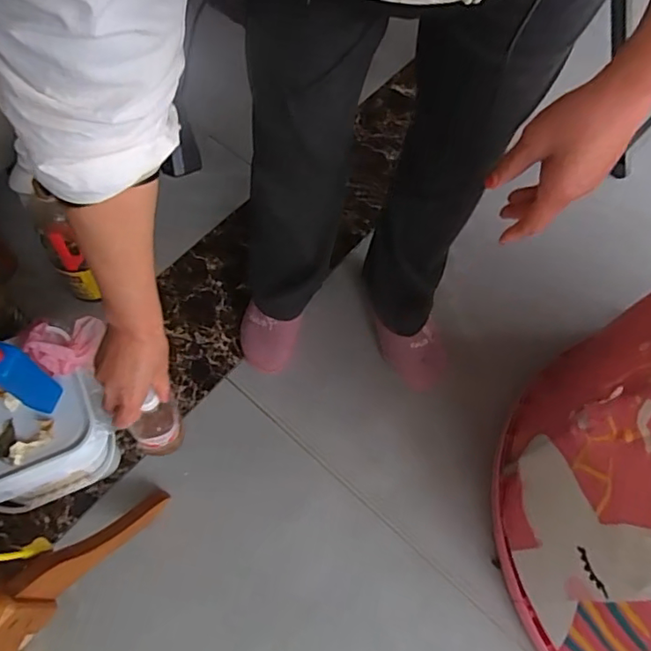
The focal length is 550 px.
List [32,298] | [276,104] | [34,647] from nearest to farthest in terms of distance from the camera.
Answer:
[276,104] → [34,647] → [32,298]

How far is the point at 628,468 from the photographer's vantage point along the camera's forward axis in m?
0.60

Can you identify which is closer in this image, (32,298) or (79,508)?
(79,508)

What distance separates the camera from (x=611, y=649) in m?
0.65

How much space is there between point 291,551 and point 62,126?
0.74 meters

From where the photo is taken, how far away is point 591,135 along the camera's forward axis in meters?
0.40

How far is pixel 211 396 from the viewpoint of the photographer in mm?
928

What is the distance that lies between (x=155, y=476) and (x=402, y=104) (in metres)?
0.92

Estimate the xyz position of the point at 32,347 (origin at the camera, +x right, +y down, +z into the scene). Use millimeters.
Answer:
(-400, 30, 706)

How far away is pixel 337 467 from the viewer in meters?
0.91

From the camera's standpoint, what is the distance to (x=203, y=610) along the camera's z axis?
81.0 cm

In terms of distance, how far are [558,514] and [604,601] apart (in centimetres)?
9.3

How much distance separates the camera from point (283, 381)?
0.95 metres

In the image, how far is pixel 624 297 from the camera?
3.709ft

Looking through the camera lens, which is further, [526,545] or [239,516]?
[239,516]

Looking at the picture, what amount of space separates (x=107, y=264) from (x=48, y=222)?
45.8 cm

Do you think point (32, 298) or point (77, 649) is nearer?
point (77, 649)

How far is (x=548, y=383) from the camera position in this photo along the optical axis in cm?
91.0

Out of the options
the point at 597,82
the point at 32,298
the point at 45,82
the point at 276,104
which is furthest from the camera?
the point at 32,298

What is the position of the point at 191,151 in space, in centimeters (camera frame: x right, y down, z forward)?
(-11.1, -14.3, 43.5)

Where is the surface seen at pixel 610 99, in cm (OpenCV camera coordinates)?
(18.7, -15.1, 38.5)

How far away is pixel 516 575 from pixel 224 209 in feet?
2.60

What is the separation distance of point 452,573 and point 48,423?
2.042 feet
